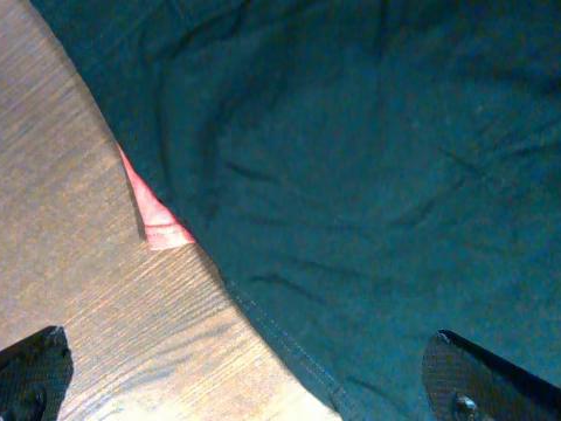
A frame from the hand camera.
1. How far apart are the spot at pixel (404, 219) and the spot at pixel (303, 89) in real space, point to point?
roughly 10.5 centimetres
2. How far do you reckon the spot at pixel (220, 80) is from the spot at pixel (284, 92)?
approx 3.9 centimetres
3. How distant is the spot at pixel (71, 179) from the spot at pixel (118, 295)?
~8.4 centimetres
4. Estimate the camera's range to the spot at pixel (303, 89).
22.8 centimetres or so.
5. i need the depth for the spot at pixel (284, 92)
Maybe 22.7 centimetres.
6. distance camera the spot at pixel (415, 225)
It's 25.4 centimetres away.
